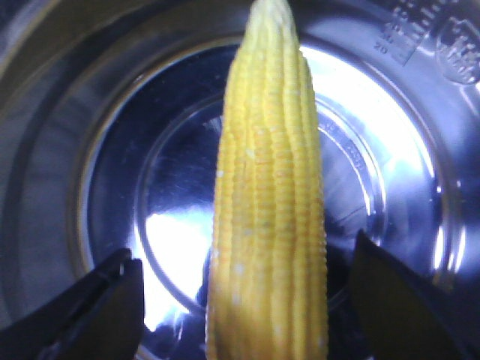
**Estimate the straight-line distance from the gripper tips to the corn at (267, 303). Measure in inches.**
0.5 inches.

